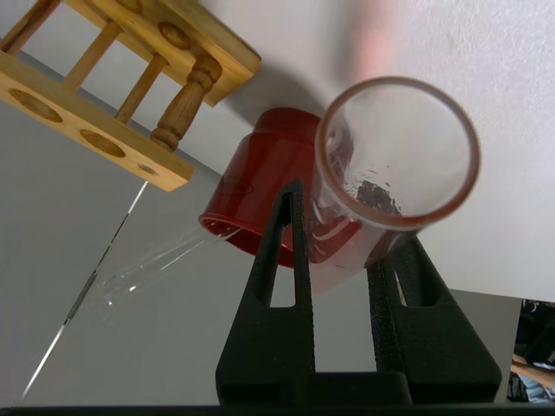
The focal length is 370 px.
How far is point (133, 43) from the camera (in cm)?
22.3
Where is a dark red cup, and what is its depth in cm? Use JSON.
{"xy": [271, 162], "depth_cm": 22.9}
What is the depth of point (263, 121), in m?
0.254
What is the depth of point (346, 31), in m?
0.175
